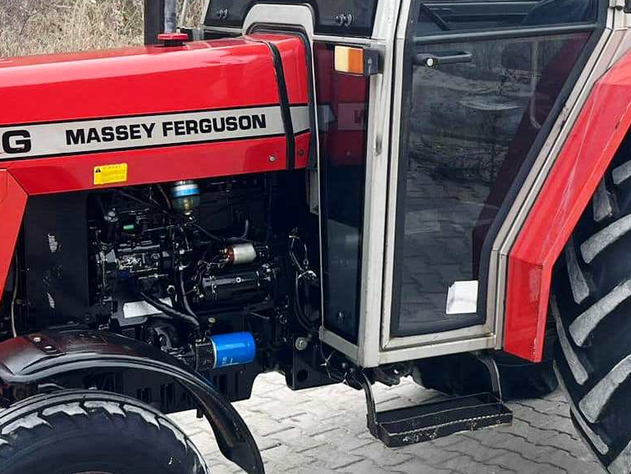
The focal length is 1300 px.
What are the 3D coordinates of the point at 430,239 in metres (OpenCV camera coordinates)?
(0.33, 0.01, 3.70)

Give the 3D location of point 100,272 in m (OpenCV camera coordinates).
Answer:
(-0.59, 0.10, 3.60)

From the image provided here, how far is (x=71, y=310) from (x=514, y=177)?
1.32 metres

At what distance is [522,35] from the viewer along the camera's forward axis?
3.69 m

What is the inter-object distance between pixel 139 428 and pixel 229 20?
1610 mm

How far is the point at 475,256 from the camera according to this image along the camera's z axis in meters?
3.77

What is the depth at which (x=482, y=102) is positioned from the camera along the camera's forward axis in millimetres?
3672

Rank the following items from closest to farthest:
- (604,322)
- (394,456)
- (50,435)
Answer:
(50,435) < (604,322) < (394,456)

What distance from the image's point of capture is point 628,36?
3816mm

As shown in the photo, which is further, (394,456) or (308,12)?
(394,456)

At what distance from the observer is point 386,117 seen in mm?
3500

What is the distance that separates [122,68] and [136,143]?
21 cm

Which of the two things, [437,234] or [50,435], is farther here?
[437,234]

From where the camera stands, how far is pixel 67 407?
3.11 meters

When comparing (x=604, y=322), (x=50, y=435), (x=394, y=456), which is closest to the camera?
(x=50, y=435)

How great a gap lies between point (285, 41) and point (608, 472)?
60.6 inches

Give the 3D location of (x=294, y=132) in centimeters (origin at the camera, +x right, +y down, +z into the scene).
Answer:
(-6, -30, 372)

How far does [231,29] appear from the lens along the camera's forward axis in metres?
4.20

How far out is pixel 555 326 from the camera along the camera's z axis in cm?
381

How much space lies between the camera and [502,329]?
3731 millimetres

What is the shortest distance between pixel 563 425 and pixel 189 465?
208 cm

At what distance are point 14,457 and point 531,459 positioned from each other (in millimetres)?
2153

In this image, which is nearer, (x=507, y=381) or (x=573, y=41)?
(x=573, y=41)
